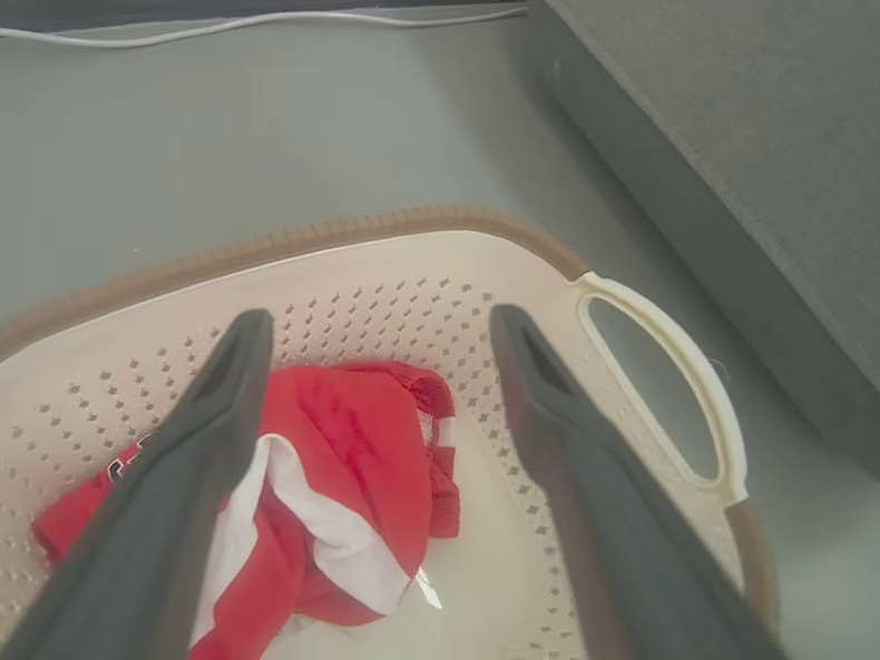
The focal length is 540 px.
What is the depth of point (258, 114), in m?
0.514
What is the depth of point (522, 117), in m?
0.617
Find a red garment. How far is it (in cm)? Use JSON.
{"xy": [344, 496], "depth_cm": 27.9}
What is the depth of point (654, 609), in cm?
5.5
